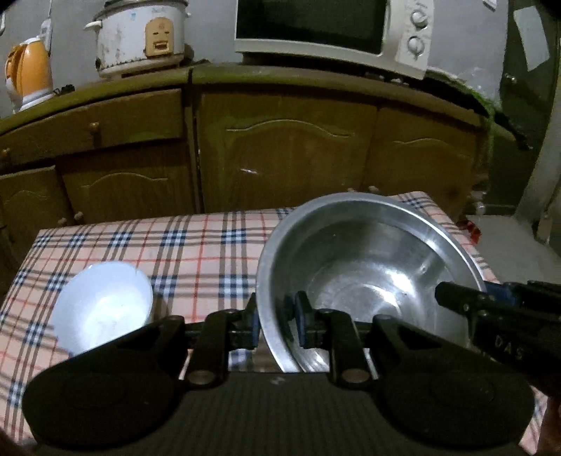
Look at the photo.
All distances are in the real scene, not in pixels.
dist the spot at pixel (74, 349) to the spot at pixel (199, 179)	45.3 cm
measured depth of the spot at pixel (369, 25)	41.1 cm
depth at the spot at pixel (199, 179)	56.6 cm
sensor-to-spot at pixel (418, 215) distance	19.1 cm
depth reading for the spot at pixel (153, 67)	50.6 cm
